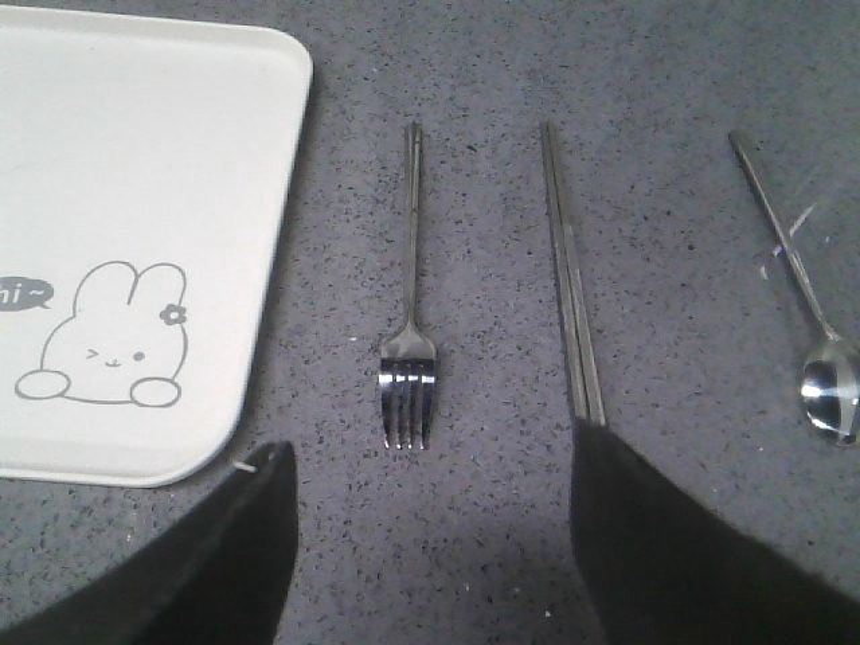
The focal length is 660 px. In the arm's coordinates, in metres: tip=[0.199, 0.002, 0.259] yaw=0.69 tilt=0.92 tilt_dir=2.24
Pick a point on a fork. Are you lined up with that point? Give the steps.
Fork: pixel (407, 370)
Spot straight below the gripper: (436, 615)
Offset right in the picture ≈ -0.011 m
Offset up in the picture ≈ 0.096 m
Picture right, in the arm's axes = (cos(yaw), sin(yaw)) = (cos(0.69), sin(0.69)) = (0.771, 0.637)
Picture up, in the arm's axes = (-sin(yaw), cos(yaw)) = (-0.637, 0.771)
Move = offset right * picture right + offset up * picture up = -0.011 * (0.771, 0.637) + 0.096 * (-0.637, 0.771) = (-0.070, 0.067) m
New position = tip + move = (0.199, 0.002) + (-0.070, 0.067) = (0.129, 0.069) m
Length of the move = sqrt((-0.070)^2 + 0.067^2) = 0.097 m
Lined up (within 0.02 m)? 0.097 >= 0.02, so no
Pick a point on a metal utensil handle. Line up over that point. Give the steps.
Metal utensil handle: pixel (742, 144)
Spot straight below the gripper: (436, 615)
Offset right in the picture ≈ 0.177 m
Offset up in the picture ≈ 0.239 m
Picture right, in the arm's axes = (cos(yaw), sin(yaw)) = (cos(0.69), sin(0.69)) = (0.771, 0.637)
Picture up, in the arm's axes = (-sin(yaw), cos(yaw)) = (-0.637, 0.771)
Move = offset right * picture right + offset up * picture up = 0.177 * (0.771, 0.637) + 0.239 * (-0.637, 0.771) = (-0.016, 0.297) m
New position = tip + move = (0.199, 0.002) + (-0.016, 0.297) = (0.183, 0.299) m
Length of the move = sqrt((-0.016)^2 + 0.297^2) = 0.297 m
Lined up before the move (within 0.02 m)? 0.297 >= 0.02, so no
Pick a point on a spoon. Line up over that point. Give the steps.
Spoon: pixel (831, 368)
Spot straight below the gripper: (436, 615)
Offset right in the picture ≈ 0.176 m
Offset up in the picture ≈ 0.097 m
Picture right, in the arm's axes = (cos(yaw), sin(yaw)) = (cos(0.69), sin(0.69)) = (0.771, 0.637)
Picture up, in the arm's axes = (-sin(yaw), cos(yaw)) = (-0.637, 0.771)
Move = offset right * picture right + offset up * picture up = 0.176 * (0.771, 0.637) + 0.097 * (-0.637, 0.771) = (0.074, 0.187) m
New position = tip + move = (0.199, 0.002) + (0.074, 0.187) = (0.273, 0.189) m
Length of the move = sqrt(0.074^2 + 0.187^2) = 0.201 m
Lined up before the move (within 0.02 m)? 0.201 >= 0.02, so no
